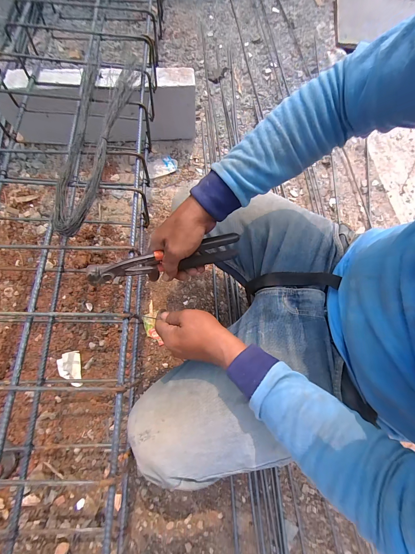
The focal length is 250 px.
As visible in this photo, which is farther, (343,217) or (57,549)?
(343,217)

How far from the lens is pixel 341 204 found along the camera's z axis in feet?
2.748

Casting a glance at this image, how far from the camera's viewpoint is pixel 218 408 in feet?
1.158

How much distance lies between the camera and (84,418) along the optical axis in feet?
1.931

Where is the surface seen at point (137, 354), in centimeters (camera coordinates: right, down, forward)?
(-18.0, 19.9, 64.5)

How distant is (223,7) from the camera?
1.231m

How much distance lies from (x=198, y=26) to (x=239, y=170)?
4.431ft

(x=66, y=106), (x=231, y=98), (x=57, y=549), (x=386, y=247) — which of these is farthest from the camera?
(x=231, y=98)

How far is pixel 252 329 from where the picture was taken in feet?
1.310

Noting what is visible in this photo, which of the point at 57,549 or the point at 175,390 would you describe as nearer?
the point at 175,390

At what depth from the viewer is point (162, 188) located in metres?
0.848

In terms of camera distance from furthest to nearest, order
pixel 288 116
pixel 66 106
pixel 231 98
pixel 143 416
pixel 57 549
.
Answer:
pixel 231 98, pixel 66 106, pixel 57 549, pixel 143 416, pixel 288 116

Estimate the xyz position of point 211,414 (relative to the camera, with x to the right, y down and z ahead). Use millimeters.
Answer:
(6, 191, 350)

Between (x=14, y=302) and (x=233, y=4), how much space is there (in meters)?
1.671

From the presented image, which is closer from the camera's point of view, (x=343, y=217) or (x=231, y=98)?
(x=343, y=217)

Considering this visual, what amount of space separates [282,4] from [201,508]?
202.3 centimetres

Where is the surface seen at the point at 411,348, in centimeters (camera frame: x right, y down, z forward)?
(20.7, 7.2, 25.6)

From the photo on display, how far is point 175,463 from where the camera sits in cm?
34.8

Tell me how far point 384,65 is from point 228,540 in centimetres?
81.5

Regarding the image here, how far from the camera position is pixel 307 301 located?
14.88 inches

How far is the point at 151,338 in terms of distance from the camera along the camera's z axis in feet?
2.192

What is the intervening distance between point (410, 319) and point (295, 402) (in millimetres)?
148

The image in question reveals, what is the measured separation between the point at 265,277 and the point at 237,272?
0.067m
